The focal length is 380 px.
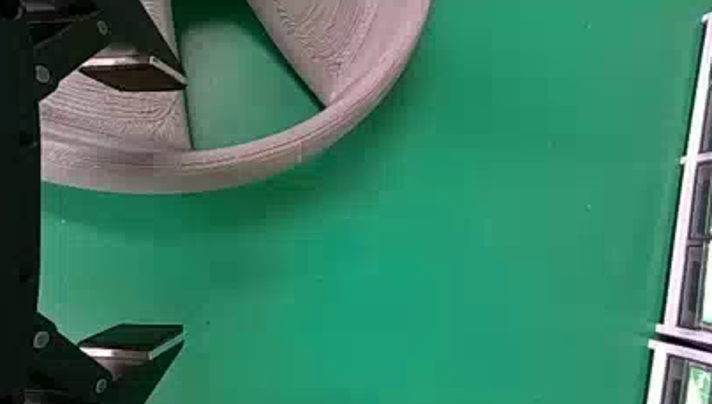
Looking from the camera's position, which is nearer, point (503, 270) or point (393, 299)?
point (393, 299)

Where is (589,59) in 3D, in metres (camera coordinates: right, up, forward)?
(0.210, 0.129, 0.340)

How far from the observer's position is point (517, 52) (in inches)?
12.74

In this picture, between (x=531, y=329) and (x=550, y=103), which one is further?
(x=550, y=103)

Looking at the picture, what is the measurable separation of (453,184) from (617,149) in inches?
6.64

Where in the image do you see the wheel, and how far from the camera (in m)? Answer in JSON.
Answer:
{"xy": [249, 166], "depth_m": 0.184}

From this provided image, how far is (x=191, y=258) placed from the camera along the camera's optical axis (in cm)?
23.7

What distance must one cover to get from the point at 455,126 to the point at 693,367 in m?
0.264

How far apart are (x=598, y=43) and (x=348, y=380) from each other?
36.0 cm

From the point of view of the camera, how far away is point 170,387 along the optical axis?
225 millimetres

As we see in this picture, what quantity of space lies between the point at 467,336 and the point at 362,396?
89mm

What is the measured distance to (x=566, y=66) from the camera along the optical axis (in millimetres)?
334

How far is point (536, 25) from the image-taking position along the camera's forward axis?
331 mm

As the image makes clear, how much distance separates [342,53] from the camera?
26.5cm

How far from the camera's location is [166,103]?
207mm

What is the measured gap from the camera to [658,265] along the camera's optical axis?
33.6 cm

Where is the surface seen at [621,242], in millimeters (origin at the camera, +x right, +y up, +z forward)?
(233, -36, 328)

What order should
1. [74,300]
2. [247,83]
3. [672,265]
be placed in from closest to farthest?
[74,300], [247,83], [672,265]
